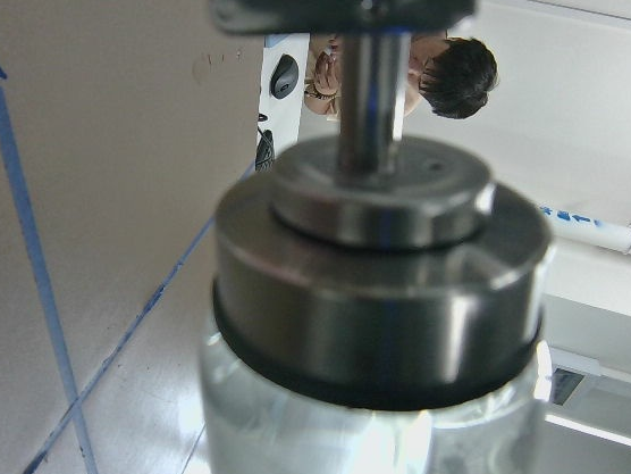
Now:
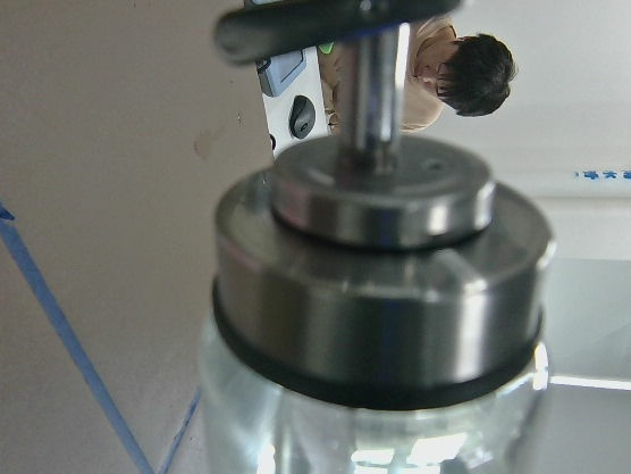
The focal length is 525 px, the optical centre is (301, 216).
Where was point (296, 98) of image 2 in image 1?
[283, 57]
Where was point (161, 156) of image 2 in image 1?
[161, 65]
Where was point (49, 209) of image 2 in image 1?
[41, 81]
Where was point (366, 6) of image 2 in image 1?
moved
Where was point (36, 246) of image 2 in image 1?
[19, 117]
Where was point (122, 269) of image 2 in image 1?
[96, 172]
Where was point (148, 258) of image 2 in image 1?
[123, 168]
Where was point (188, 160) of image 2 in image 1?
[184, 79]
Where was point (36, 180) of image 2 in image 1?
[36, 44]
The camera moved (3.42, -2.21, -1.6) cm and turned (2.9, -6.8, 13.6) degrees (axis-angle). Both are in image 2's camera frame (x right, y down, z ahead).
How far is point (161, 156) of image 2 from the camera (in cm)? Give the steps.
Same point in image 1: (161, 65)
Lens distortion: small
Corrected for the turn = (161, 65) rotated by (-2.9, 6.8, -13.6) degrees = (200, 125)
Shift in x = 200 - 161 = 39 px
Pixels from centre = 200 - 301 = -101 px
Depth = (focal length * move right - pixels from centre * move ahead) / shift = (525 * 3.42 - (-101) * (-1.6)) / 39 = (1795.5 - 161.6) / 39 = 1633.9 / 39 = 41.9 cm
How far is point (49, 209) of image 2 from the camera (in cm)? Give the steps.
Same point in image 1: (41, 81)
Lens distortion: small
Corrected for the turn = (41, 81) rotated by (-2.9, 6.8, -13.6) degrees = (96, 169)
Shift in x = 96 - 49 = 47 px
Pixels from centre = 96 - 301 = -205 px
Depth = (focal length * move right - pixels from centre * move ahead) / shift = (525 * 3.42 - (-205) * (-1.6)) / 47 = (1795.5 - 328) / 47 = 1467.5 / 47 = 31.2 cm
